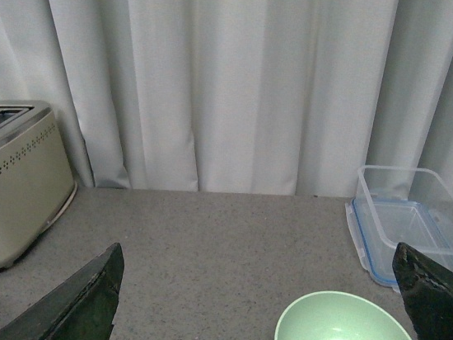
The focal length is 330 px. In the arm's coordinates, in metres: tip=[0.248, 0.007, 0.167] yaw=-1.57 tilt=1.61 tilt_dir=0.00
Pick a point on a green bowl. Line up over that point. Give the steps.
Green bowl: pixel (347, 336)
Going straight down, the gripper lands: below the image
Error right in the image ≈ 0.121 m
Error up in the image ≈ 0.163 m
Image right, in the arm's axes = (cos(yaw), sin(yaw)) = (cos(-1.57), sin(-1.57)) = (0.001, -1.000)
Image up, in the arm's axes = (-sin(yaw), cos(yaw)) = (1.000, 0.001)
Move = error right × image right + error up × image up = 0.121 × (0.001, -1.000) + 0.163 × (1.000, 0.001) = (0.163, -0.121) m
New position = tip + move = (0.248, 0.007) + (0.163, -0.121) = (0.411, -0.114) m
Length of the move = √(0.163² + (-0.121)²) = 0.203 m
Lined up before moving (within 0.02 m)? 0.203 ≥ 0.02, so no
